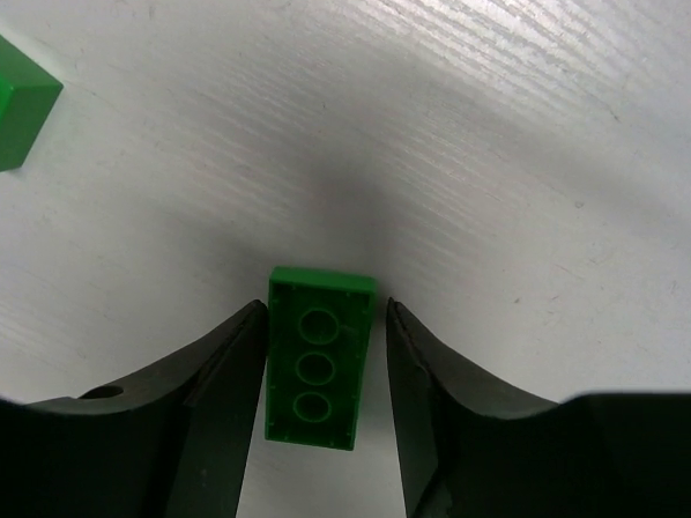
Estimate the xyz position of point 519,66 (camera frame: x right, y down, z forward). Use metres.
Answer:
(0.046, -0.051, 0.119)

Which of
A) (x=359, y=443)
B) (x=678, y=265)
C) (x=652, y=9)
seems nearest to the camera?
(x=652, y=9)

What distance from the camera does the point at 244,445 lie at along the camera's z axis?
0.388 ft

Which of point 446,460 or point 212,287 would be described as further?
point 212,287

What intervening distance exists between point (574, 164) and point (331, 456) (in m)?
0.135

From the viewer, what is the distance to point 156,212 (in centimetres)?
14.2

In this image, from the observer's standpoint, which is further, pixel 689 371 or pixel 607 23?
pixel 689 371

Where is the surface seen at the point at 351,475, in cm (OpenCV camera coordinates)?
(0.3, 8.7, 18.0)

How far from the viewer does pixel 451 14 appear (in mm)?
115

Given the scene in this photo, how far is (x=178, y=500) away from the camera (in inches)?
2.86

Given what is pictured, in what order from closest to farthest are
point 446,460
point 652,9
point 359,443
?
1. point 446,460
2. point 652,9
3. point 359,443

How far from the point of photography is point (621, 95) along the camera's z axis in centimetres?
11.9

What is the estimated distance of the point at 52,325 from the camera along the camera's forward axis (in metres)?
0.162

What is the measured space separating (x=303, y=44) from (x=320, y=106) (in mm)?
16

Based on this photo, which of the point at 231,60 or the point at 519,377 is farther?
the point at 519,377

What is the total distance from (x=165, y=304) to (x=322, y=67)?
0.093 m

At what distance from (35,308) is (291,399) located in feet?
0.321

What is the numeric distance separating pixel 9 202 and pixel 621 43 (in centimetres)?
18.5

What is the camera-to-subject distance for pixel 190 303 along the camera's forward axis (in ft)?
0.506

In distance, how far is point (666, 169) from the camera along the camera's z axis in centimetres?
12.6

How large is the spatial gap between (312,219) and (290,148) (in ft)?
0.072

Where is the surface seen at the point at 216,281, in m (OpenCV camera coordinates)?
(-0.043, 0.007, 0.150)

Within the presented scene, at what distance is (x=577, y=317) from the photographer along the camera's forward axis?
14.6 cm
